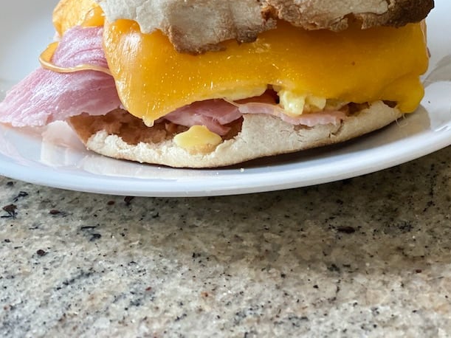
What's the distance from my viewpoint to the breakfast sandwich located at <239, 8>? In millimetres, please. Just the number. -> 300
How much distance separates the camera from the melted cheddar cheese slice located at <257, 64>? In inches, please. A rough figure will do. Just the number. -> 12
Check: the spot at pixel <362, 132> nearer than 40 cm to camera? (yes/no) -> yes
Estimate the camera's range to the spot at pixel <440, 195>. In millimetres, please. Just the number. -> 311
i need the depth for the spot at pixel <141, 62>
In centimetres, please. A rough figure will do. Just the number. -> 31
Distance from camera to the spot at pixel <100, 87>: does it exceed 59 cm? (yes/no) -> no
